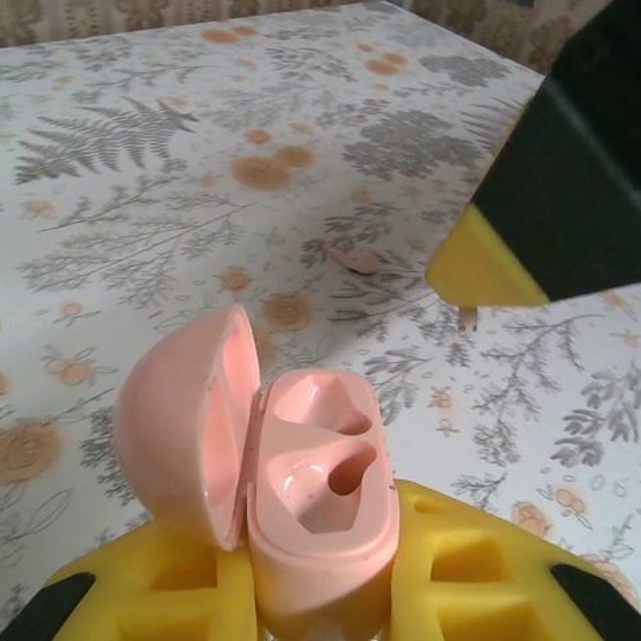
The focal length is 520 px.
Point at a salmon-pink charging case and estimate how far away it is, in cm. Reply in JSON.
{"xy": [210, 453], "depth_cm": 6.3}
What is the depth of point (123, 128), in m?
0.402
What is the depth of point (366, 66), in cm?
57.8
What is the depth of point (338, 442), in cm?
8.0
